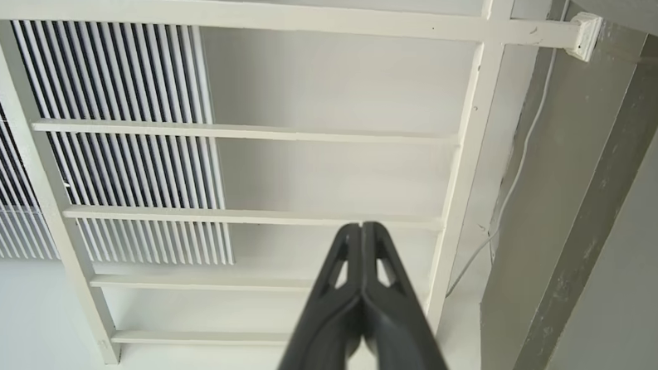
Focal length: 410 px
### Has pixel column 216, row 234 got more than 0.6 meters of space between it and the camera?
yes

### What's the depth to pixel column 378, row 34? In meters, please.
0.69

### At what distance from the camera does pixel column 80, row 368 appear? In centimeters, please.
110

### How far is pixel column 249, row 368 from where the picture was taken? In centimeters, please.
108

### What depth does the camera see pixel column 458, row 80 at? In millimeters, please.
946

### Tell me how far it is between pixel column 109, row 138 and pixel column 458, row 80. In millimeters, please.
781

